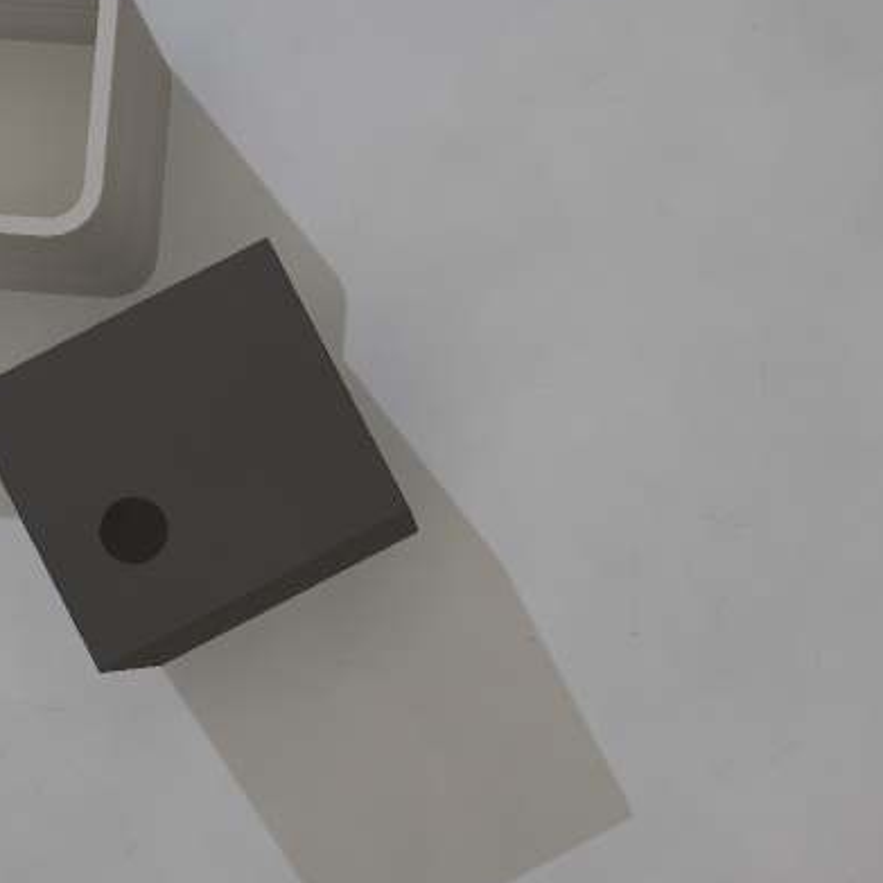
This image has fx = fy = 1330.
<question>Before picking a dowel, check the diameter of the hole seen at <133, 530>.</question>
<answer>1.5cm</answer>
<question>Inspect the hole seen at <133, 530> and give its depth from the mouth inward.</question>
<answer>1.8cm</answer>
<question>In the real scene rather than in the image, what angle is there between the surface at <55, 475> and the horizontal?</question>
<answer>0°</answer>
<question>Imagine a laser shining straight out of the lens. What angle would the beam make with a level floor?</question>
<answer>82°</answer>
